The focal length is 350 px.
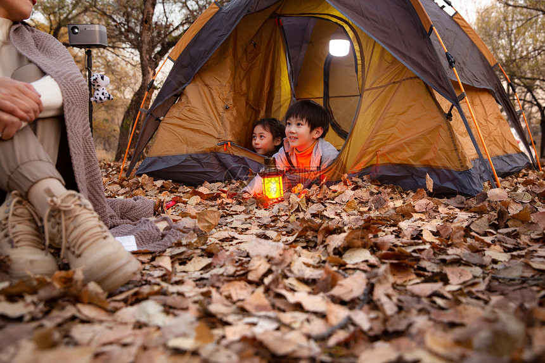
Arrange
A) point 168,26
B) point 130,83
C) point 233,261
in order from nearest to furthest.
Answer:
point 233,261, point 168,26, point 130,83

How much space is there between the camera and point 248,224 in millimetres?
1926

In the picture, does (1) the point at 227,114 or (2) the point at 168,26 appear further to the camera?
(2) the point at 168,26

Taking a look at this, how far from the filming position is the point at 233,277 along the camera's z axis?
121cm

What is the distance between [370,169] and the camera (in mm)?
3016

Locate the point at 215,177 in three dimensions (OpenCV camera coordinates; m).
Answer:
(-0.55, -0.04, 3.39)

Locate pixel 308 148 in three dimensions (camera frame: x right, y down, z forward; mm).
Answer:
(329, -303, 3254)

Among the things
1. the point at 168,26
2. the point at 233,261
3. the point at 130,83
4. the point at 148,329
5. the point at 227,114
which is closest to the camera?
the point at 148,329

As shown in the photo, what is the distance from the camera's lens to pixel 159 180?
3.33 m

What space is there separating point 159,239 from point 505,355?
131 cm

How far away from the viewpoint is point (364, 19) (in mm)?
2635

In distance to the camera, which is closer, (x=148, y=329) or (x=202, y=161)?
(x=148, y=329)

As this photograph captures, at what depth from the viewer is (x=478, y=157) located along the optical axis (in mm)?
2908

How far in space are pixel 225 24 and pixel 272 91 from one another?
1.08 meters

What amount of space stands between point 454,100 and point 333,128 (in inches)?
77.8

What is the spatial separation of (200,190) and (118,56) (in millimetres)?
7627

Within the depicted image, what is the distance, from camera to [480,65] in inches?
139

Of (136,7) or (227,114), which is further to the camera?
(136,7)

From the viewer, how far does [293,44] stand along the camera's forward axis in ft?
14.6

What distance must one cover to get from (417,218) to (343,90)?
2911 mm

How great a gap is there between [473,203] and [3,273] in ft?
7.89

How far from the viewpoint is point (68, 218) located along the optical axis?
1.07m

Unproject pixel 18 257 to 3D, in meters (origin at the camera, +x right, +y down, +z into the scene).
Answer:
(-0.75, 0.22, 1.04)
